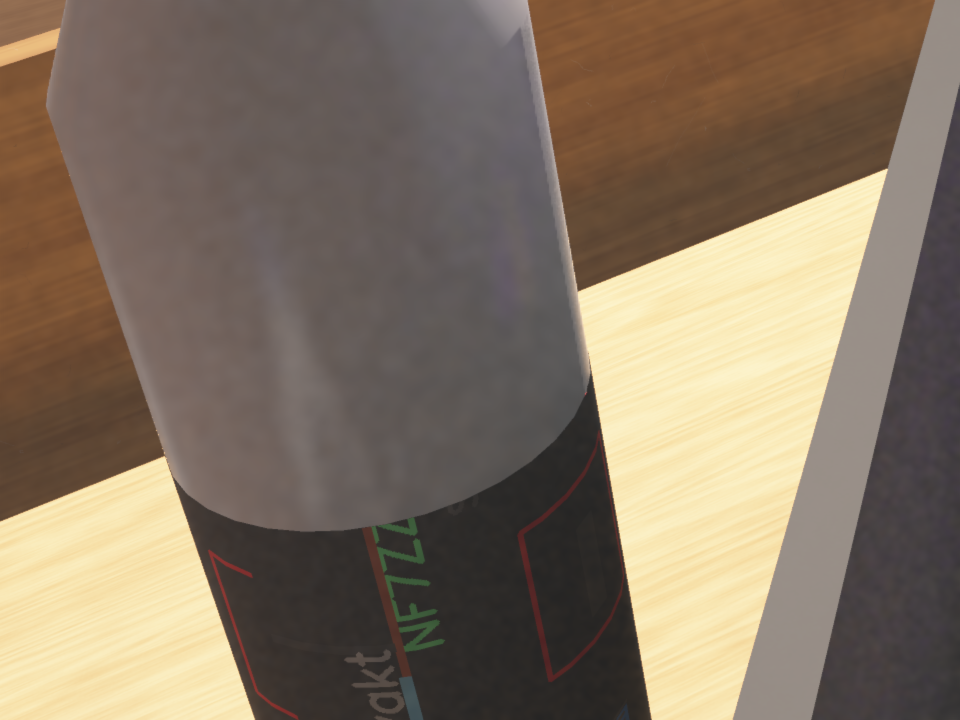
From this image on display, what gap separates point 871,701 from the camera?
0.954 ft

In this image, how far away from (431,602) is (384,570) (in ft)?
0.040

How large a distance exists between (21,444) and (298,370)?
0.405 meters

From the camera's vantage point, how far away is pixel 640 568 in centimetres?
53.3

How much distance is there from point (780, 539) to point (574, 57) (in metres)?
0.251

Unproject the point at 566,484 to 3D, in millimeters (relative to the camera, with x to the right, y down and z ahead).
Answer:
(17, 24, 334)

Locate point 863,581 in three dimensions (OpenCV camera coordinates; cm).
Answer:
(6.2, 3.6, 27.8)

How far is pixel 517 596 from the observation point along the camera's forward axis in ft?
1.095

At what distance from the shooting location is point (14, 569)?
23.28 inches

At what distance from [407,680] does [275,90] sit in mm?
123

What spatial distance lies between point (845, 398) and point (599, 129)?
436mm

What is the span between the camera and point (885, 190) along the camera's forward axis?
356mm

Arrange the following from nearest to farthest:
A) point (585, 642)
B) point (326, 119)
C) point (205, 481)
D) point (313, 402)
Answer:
point (326, 119)
point (313, 402)
point (205, 481)
point (585, 642)

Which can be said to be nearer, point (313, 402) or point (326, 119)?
point (326, 119)

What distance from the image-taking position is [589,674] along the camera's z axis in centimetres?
35.7

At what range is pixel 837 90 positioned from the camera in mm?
764

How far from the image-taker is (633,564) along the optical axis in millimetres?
535

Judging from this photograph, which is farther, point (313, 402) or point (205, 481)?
point (205, 481)

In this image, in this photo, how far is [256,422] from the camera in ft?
1.004

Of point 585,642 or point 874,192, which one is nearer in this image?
point 585,642

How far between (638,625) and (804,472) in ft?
0.777

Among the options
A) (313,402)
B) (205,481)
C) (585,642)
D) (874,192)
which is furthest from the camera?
(874,192)

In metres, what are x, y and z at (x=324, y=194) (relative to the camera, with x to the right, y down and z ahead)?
(-0.025, -0.027, 0.280)
